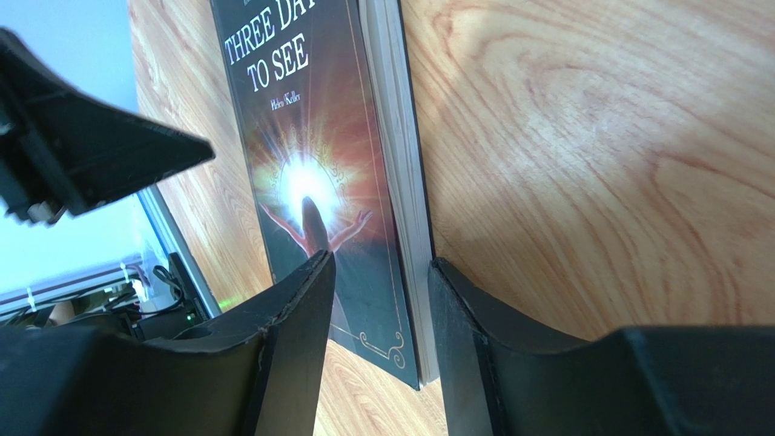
Q: What's the approach-axis offset to the dark book from the fingertips?
[a] 81 millimeters
[b] 41 millimeters
[c] 315 millimeters
[d] 160 millimeters
A: [b] 41 millimeters
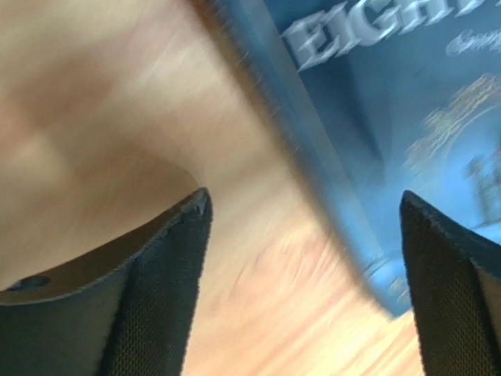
Q: What's the approach-axis offset to the navy book located at (429,11) from the fingertips?
[a] 185 millimeters
[b] 391 millimeters
[c] 42 millimeters
[d] 88 millimeters
A: [c] 42 millimeters
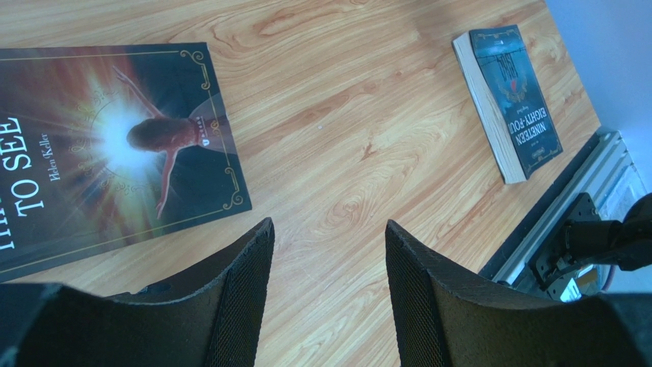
Q: What's the approach-axis offset to the navy book located at (120,171) from the fingertips?
[a] 36 millimeters
[b] 53 millimeters
[c] 117 millimeters
[d] 79 millimeters
A: [d] 79 millimeters
